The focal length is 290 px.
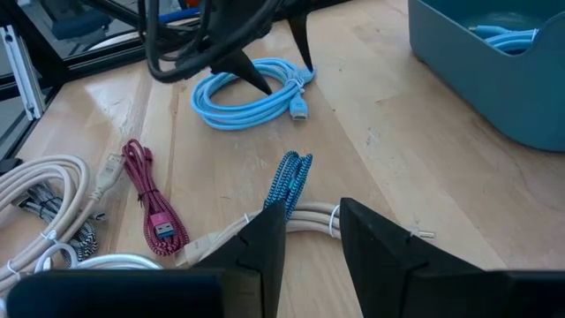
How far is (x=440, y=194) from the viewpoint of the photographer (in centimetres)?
22.4

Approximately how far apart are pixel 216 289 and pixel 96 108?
507 mm

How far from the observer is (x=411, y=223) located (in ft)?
0.699

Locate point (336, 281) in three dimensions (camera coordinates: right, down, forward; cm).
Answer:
(3.6, 8.2, 19.5)

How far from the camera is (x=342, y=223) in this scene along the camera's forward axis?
0.324 ft

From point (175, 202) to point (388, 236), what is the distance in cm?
24.2

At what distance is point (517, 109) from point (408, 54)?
7.24 inches

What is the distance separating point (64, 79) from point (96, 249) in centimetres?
44.0

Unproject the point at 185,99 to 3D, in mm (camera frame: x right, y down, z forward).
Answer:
(-140, -88, 406)

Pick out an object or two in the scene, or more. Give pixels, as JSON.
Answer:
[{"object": "white cable", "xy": [305, 219]}, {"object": "dark red cable", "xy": [154, 199]}]

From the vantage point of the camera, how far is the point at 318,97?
1.136 ft

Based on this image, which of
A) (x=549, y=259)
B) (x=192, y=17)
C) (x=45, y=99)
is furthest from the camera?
(x=192, y=17)

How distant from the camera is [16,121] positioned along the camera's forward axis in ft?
1.518

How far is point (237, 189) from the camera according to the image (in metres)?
0.271

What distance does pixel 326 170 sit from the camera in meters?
0.266

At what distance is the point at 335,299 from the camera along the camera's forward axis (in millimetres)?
187

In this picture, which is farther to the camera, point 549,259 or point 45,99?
point 45,99

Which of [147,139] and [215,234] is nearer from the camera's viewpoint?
[215,234]
